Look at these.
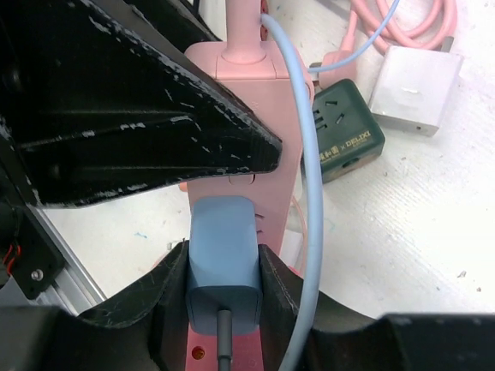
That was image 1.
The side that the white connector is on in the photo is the right.
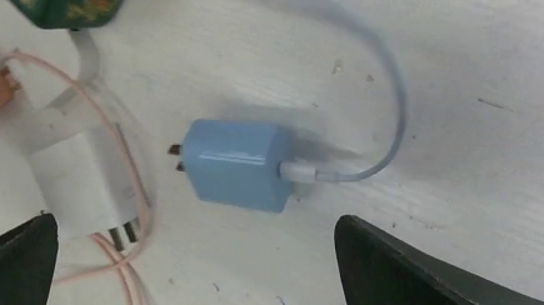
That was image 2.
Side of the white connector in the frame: left.
